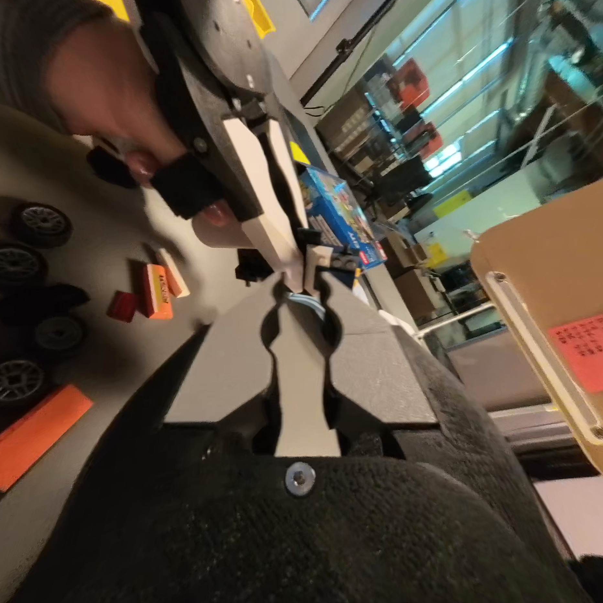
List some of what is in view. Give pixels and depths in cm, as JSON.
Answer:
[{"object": "white brick", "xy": [315, 261], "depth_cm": 15.3}, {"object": "orange plate", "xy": [36, 427], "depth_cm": 9.5}]

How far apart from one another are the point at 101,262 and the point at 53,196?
4.2cm

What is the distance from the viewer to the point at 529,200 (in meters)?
4.927

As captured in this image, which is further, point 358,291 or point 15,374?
point 358,291

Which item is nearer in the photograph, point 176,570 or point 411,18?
point 176,570

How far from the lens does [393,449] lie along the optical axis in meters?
0.062

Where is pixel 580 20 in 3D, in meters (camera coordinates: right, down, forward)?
(2.673, -2.691, 2.427)

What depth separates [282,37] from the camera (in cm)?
263.6

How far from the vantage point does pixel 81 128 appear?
0.135 m

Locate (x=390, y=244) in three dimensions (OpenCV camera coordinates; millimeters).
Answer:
(1035, -658, 2986)

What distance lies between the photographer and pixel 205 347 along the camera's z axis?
0.284 feet

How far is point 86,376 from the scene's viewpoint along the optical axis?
0.118m

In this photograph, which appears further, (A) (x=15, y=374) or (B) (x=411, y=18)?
(B) (x=411, y=18)

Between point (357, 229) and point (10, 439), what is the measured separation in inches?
14.96

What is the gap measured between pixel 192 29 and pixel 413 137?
16.694 feet

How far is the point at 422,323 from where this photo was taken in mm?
2950

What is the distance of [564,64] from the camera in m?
3.059

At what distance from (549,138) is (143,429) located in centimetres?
705.6
